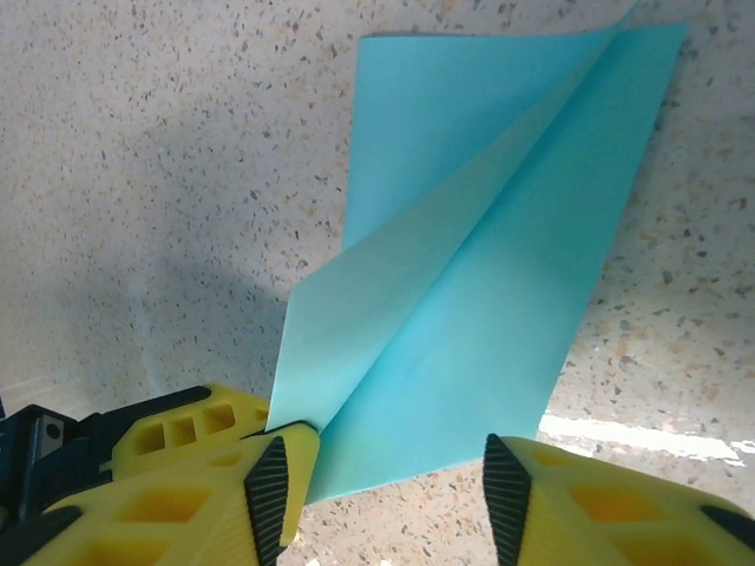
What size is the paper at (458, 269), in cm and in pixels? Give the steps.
Real size ≈ 14.8 cm
Edges: (401, 479), (522, 37)
Apparent size = √((522 - 401)² + (479 - 37)²) = 458 px
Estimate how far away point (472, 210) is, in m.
0.129
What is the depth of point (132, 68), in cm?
23.4
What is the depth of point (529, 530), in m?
0.067
